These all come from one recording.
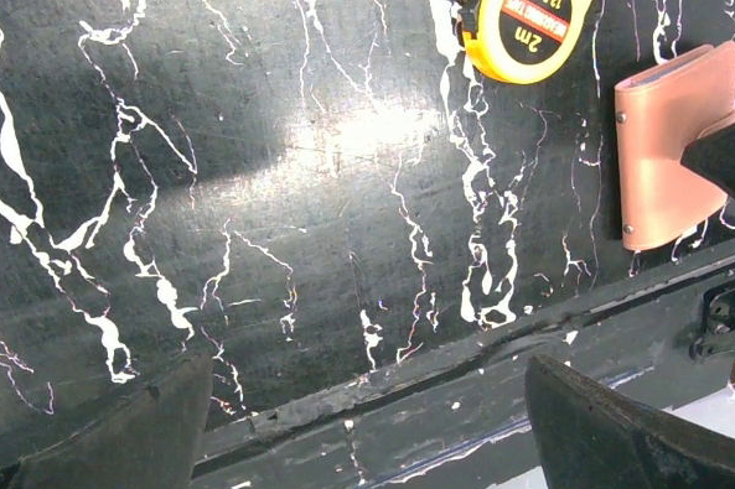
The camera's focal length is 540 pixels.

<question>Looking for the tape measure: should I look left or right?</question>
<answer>right</answer>
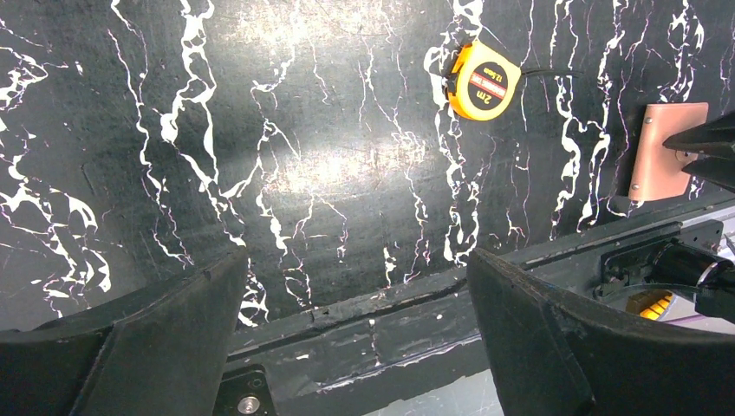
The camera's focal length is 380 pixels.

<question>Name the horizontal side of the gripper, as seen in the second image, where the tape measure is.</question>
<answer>right</answer>
